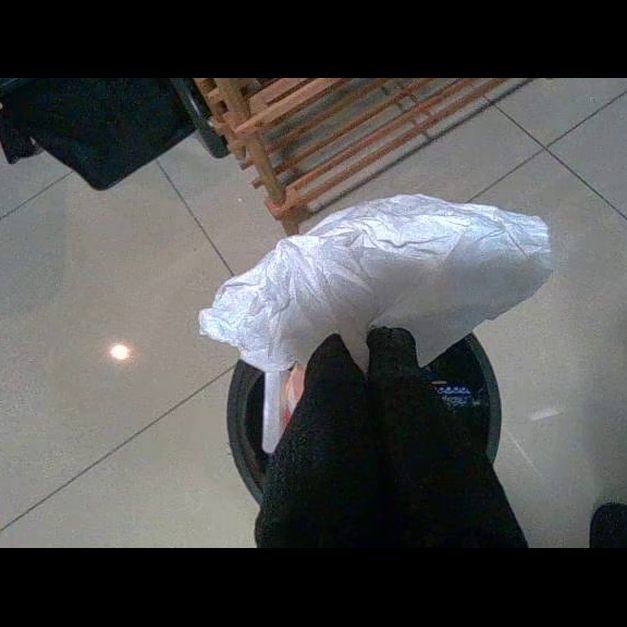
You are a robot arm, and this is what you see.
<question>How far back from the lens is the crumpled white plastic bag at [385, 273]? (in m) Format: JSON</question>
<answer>{"value_m": 0.108}</answer>
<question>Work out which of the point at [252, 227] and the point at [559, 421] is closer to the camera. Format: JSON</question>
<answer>{"value": "point at [559, 421]"}</answer>
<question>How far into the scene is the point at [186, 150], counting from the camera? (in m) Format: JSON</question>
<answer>{"value_m": 0.870}</answer>
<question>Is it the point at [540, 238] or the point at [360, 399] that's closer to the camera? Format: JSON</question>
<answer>{"value": "point at [360, 399]"}</answer>
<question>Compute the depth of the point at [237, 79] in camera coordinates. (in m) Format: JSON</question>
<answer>{"value_m": 0.513}</answer>
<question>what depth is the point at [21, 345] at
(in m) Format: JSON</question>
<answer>{"value_m": 0.803}</answer>
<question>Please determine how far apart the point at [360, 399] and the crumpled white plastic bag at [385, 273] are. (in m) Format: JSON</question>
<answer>{"value_m": 0.045}</answer>
